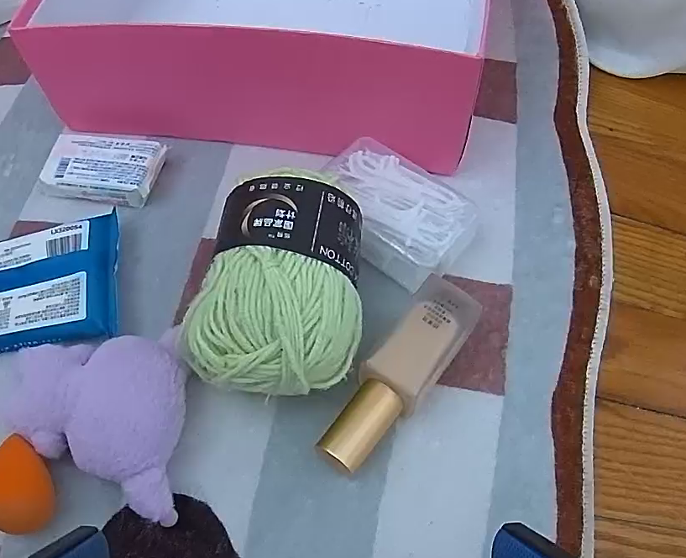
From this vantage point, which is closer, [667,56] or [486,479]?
[486,479]

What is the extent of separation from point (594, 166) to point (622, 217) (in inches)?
1.63

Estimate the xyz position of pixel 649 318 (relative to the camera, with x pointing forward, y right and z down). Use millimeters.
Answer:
(359, 193, 18)

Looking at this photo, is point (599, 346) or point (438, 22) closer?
point (599, 346)

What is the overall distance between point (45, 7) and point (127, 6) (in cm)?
11.9

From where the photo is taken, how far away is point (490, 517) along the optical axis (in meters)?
0.296

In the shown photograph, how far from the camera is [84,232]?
1.144 feet

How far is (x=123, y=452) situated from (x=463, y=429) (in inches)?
6.87

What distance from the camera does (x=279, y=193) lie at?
0.982ft

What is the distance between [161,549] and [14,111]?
358 mm

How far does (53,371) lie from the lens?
0.978ft

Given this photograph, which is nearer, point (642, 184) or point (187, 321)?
point (187, 321)

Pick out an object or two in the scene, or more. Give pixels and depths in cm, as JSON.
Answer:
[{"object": "swabs", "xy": [408, 212], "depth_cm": 35.1}, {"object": "rug", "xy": [549, 278], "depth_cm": 36.5}, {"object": "bottle", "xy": [404, 371], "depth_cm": 30.0}, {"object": "soap", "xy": [106, 169], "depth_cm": 37.6}, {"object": "wipes", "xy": [28, 301], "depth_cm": 33.2}, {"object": "yarn", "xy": [276, 305], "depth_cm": 26.9}]

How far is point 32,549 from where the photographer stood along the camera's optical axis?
28.0 centimetres

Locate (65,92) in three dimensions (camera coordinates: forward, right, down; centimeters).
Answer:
(37.6, -18.1, -13.1)

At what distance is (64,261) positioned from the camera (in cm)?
34.1

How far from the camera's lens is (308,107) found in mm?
361

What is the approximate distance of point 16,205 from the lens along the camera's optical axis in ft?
1.278
